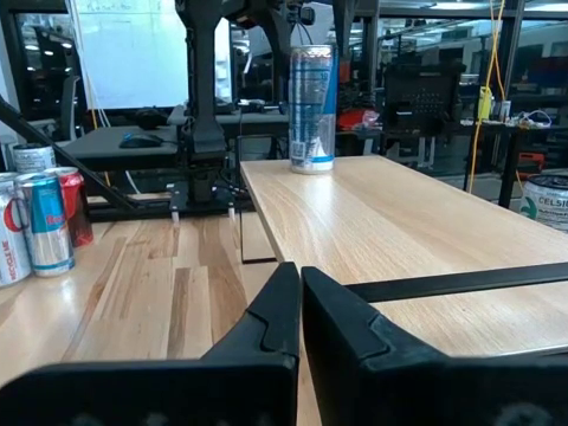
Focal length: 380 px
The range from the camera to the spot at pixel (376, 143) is 264.3 cm.
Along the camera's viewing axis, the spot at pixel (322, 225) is 28.7 cm out.
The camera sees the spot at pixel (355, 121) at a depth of 270.7 cm.
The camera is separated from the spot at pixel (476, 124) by 259.1 cm.
